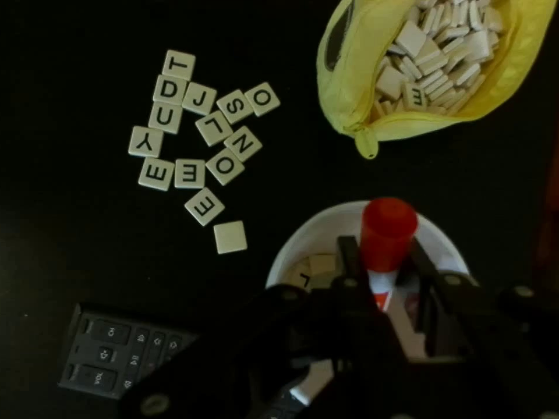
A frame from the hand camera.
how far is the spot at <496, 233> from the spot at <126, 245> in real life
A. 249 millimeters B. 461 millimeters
A. 249 millimeters
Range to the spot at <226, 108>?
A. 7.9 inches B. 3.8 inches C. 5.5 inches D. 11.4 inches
D. 11.4 inches
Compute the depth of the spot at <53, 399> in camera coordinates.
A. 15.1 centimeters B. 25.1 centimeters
B. 25.1 centimeters
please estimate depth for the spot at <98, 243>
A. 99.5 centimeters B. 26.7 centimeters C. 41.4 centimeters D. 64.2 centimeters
B. 26.7 centimeters
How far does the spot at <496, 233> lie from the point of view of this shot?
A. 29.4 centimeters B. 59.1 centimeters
A. 29.4 centimeters
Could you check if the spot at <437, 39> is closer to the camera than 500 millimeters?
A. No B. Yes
B. Yes
